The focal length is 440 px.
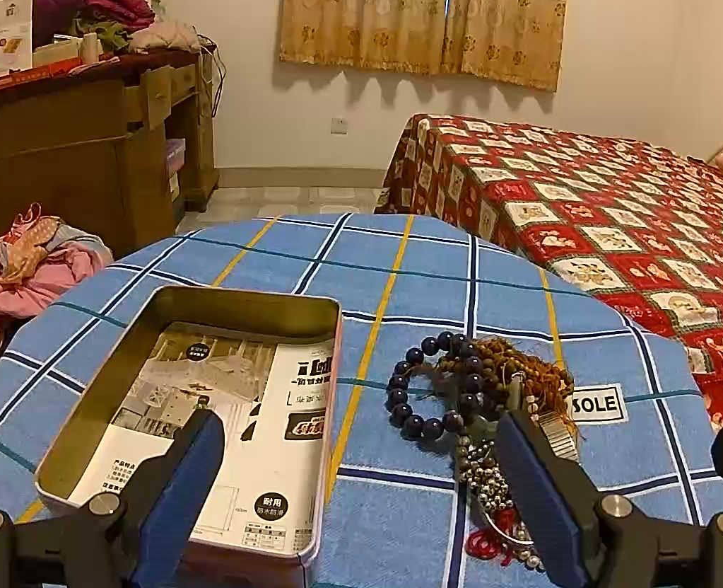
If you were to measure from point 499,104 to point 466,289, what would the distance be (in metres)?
2.137

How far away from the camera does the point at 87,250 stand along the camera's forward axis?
3.419 feet

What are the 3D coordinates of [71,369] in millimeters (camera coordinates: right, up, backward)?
(-223, -57, -278)

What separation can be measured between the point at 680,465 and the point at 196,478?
299 mm

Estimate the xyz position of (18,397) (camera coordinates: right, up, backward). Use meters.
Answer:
(-0.256, -0.076, -0.243)

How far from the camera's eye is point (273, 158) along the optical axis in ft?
7.362

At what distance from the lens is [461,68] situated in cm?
194.7

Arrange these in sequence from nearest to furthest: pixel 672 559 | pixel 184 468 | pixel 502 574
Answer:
pixel 672 559 < pixel 184 468 < pixel 502 574

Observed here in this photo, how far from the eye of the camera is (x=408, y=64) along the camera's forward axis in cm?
194.9

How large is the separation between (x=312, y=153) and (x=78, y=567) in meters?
2.355

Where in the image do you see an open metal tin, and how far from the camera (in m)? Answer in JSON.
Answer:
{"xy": [283, 456], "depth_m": 0.250}

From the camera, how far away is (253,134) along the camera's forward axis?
2152 millimetres

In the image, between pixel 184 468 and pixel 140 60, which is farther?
pixel 140 60

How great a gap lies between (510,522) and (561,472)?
161 mm

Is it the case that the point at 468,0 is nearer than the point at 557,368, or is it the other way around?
the point at 557,368

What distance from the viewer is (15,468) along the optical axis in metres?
0.195

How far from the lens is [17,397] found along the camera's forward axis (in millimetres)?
243

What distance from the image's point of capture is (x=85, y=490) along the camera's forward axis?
0.201m
